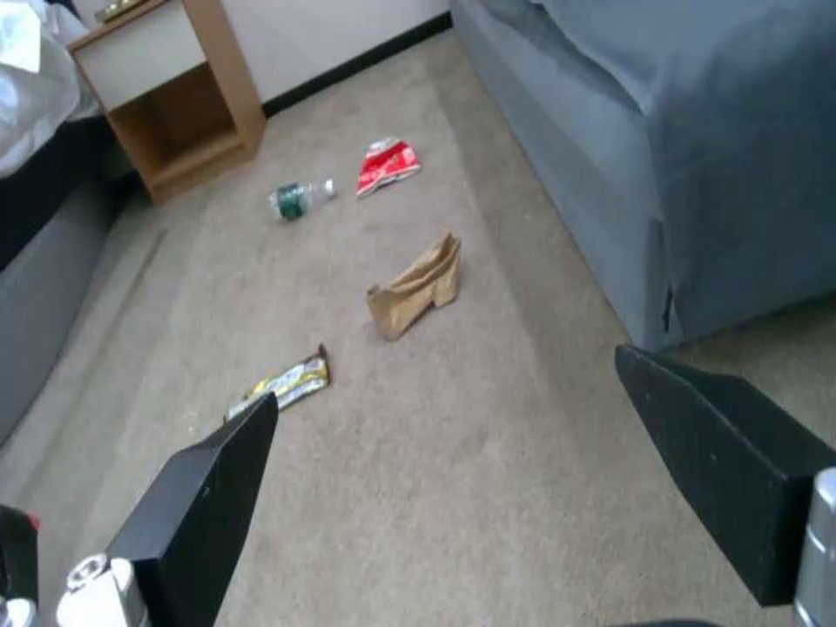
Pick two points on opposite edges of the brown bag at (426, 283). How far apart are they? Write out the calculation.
Physical size ≈ 16.3 cm
Edge pixels: (374, 320), (458, 261)
Size in the image = √((458 - 374)² + (320 - 261)²) = 103 px
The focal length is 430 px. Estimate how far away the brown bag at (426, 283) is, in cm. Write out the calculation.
Depth = focal length × physical size / size in the image = 430 × 16.3 / 103 = 68.0 cm
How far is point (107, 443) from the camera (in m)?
0.81
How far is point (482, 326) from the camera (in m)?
0.68
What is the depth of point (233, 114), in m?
1.45
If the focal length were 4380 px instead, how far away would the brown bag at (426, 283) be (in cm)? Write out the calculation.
Depth = focal length × physical size / size in the image = 4380 × 16.3 / 103 = 693.1 cm
